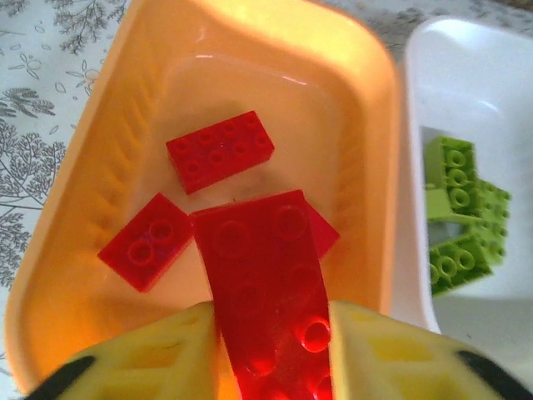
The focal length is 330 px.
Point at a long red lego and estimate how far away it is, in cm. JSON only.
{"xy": [263, 284], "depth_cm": 8.7}
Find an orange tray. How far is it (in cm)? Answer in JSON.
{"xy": [124, 125], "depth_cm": 18.9}
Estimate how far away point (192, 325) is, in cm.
7.8
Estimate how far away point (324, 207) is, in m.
0.232
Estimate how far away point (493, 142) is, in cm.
28.7
